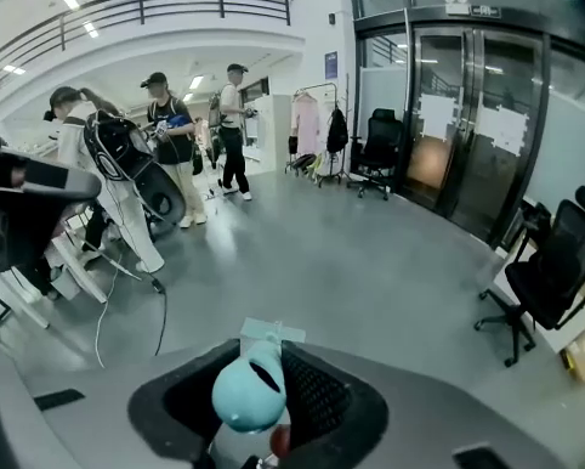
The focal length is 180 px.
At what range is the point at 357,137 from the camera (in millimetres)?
2656

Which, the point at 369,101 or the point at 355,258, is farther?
the point at 369,101

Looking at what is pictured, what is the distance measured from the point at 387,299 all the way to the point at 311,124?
2.777m

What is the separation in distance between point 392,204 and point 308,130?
1.721 meters

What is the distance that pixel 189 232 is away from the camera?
1772 mm

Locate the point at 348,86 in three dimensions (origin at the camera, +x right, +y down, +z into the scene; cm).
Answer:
(87.6, -216.4, 231.8)

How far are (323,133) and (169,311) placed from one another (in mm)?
3185

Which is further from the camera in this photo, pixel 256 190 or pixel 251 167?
pixel 251 167

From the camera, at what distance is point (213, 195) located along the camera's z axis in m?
2.603

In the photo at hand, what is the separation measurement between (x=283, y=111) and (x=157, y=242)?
10.353ft

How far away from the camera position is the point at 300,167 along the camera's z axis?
3.014m

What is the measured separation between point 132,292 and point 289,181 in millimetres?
2651

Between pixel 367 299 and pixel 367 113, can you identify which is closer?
pixel 367 299

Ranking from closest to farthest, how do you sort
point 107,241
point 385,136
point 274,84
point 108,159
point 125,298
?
point 108,159, point 125,298, point 107,241, point 385,136, point 274,84

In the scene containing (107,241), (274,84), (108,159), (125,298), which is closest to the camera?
(108,159)

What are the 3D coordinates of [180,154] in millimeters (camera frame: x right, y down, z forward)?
(-1017, -762, 1453)

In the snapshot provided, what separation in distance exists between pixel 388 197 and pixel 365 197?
389 mm

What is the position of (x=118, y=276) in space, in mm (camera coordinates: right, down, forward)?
(-1573, 360, 1205)

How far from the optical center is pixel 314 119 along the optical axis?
278.1 centimetres

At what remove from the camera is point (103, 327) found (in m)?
0.793

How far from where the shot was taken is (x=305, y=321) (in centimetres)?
101.4

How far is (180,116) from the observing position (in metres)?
1.266

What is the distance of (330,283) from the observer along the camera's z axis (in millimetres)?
1259
